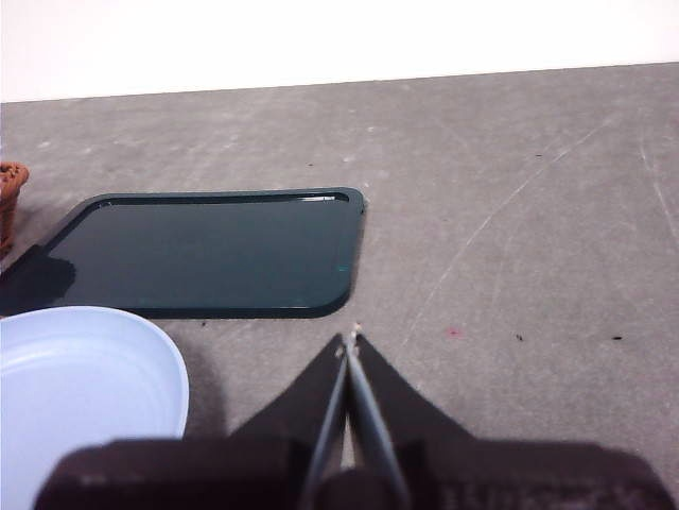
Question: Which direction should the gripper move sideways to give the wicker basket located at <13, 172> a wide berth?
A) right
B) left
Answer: A

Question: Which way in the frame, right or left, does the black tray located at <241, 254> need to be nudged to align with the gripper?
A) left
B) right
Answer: B

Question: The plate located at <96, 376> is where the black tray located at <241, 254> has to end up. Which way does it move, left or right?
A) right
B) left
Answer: B

